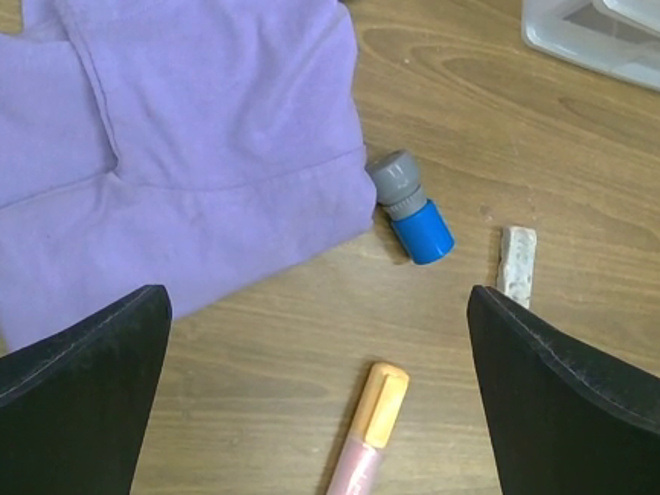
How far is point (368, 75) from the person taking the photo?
357mm

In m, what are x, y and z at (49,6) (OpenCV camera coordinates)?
(-0.138, -0.118, 0.289)

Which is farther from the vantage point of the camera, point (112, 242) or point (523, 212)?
point (523, 212)

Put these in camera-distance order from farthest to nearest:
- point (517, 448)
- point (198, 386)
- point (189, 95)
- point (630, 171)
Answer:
1. point (630, 171)
2. point (198, 386)
3. point (189, 95)
4. point (517, 448)

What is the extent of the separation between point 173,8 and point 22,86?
0.081m

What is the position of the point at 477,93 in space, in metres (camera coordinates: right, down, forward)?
(0.097, -0.101, 0.386)

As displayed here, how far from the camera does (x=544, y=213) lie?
0.403 meters

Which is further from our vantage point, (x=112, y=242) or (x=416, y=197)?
(x=416, y=197)

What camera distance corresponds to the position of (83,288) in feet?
0.887

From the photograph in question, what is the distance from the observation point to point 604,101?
0.425m

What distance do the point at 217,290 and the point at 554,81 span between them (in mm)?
275

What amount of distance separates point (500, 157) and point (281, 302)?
0.176 metres

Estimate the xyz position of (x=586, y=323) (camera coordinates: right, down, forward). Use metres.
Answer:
(0.179, 0.053, 0.414)

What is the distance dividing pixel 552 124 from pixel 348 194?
186 millimetres

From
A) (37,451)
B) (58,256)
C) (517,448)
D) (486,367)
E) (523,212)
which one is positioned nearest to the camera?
(37,451)

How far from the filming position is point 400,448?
0.361 meters

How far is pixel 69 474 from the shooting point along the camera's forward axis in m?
0.100

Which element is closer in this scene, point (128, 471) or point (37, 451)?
point (37, 451)

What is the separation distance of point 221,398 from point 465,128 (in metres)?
0.222

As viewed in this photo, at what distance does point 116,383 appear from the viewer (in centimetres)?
11.9

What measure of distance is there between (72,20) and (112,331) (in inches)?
8.58

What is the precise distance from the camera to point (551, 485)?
0.310 feet

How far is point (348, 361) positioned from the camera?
35.0 centimetres
